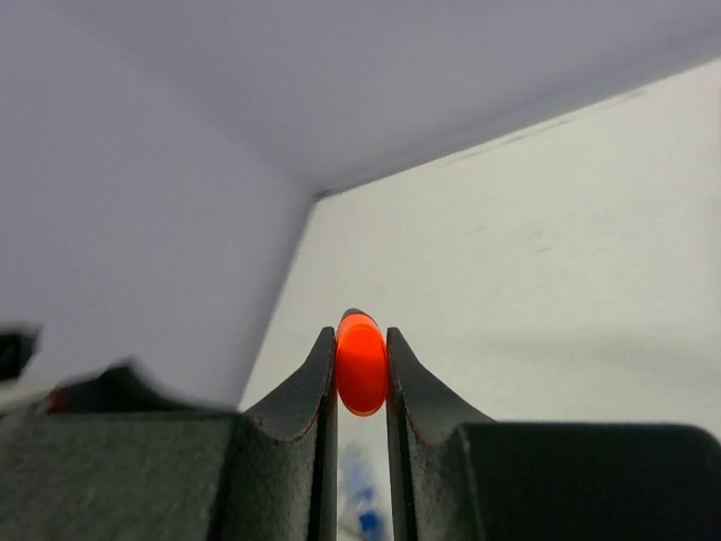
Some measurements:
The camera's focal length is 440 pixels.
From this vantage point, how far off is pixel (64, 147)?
Around 71.1 cm.
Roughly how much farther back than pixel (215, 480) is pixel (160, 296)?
Depth difference is 76.0 cm.
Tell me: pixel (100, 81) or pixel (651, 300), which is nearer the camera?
pixel (651, 300)
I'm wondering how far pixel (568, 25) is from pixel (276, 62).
Best guess: 44.6 cm.
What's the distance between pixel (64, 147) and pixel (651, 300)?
It comes to 85.0 cm.
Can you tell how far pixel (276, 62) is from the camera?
The camera is 72.8 cm from pixel (276, 62).
